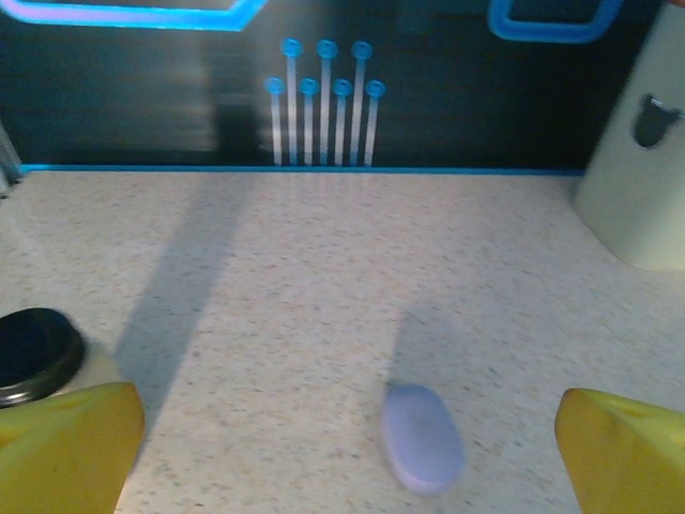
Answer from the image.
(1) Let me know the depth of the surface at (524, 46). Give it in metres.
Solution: 0.447 metres
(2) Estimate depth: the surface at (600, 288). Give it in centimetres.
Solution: 36.7 centimetres
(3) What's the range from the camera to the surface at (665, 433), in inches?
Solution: 2.6 inches
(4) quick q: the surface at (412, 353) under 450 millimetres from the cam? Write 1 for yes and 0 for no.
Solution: 1
